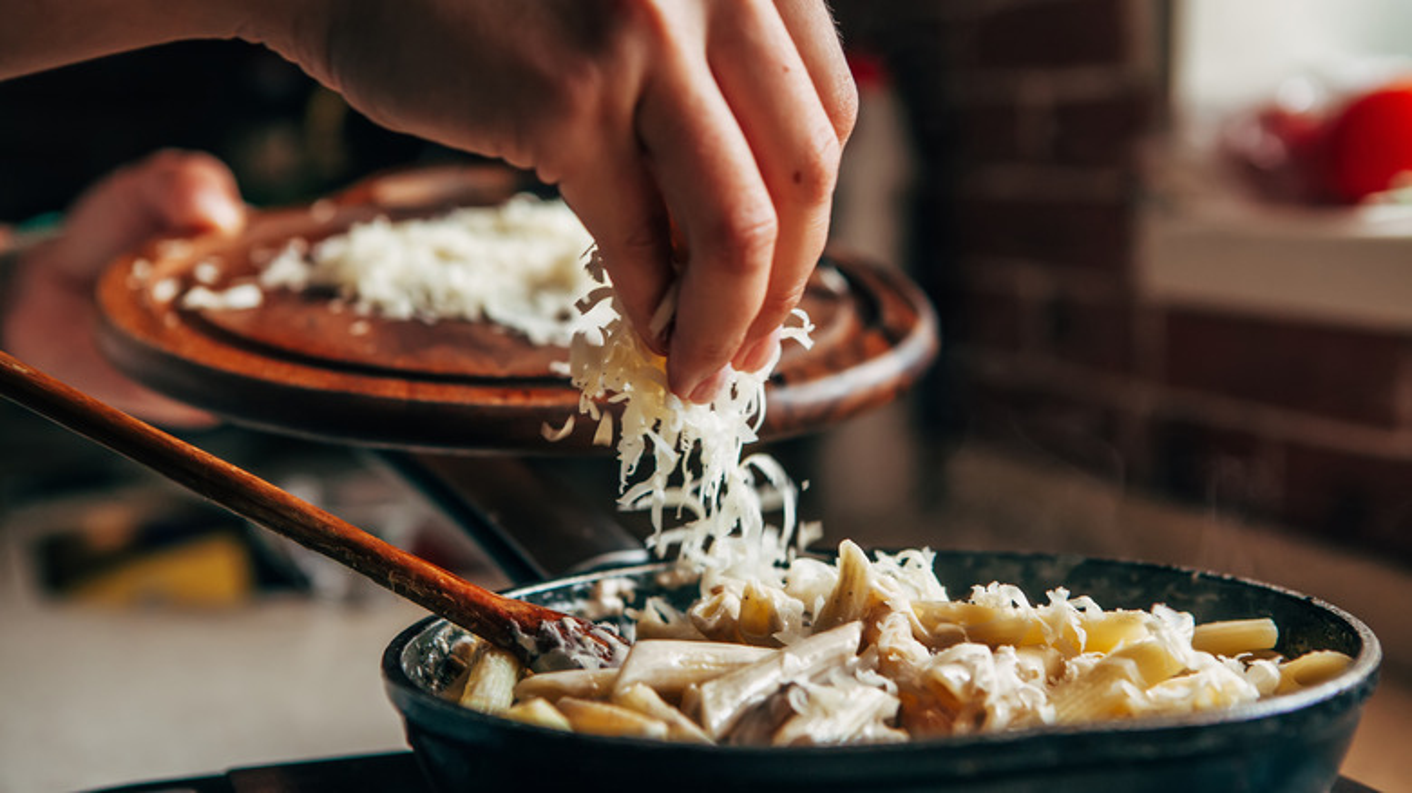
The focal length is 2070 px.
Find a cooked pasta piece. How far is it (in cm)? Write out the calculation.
Location: (770, 676)
Opposite edges: (699, 714), (862, 629)
Apparent size = √((862 - 699)² + (714 - 629)²) = 184 px
Physical size ≈ 4.5 cm
Distance = focal length · physical size / apparent size = 2070 · 4.5 / 184 = 50.6 cm
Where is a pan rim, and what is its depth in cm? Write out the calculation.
Location: (1005, 737)
Opposite edges: (390, 694), (1374, 672)
Apparent size = √((1374 - 390)² + (694 - 672)²) = 984 px
Physical size ≈ 22.0 cm
Distance = focal length · physical size / apparent size = 2070 · 22.0 / 984 = 46.3 cm
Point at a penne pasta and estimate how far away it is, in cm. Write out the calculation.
Location: (683, 663)
Opposite edges: (618, 672), (773, 650)
Apparent size = √((773 - 618)² + (672 - 650)²) = 157 px
Physical size ≈ 4.0 cm
Distance = focal length · physical size / apparent size = 2070 · 4.0 / 157 = 52.7 cm
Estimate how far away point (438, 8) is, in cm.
49.2
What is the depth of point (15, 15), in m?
0.56
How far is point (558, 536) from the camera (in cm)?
67.9
